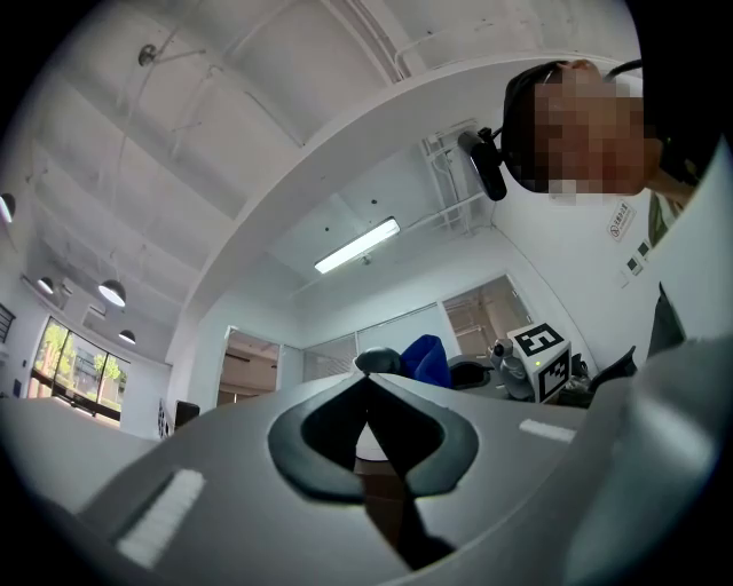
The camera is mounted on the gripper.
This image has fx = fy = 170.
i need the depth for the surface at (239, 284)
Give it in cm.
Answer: Approximately 250.4 centimeters.
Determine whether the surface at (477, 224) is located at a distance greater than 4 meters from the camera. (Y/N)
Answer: N.
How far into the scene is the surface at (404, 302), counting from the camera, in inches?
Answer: Approximately 100.3 inches.
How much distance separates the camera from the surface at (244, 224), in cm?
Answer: Approximately 79.6 centimeters.
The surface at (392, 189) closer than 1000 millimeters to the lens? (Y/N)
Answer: N.
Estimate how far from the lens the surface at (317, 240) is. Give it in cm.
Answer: Approximately 281.8 centimeters.
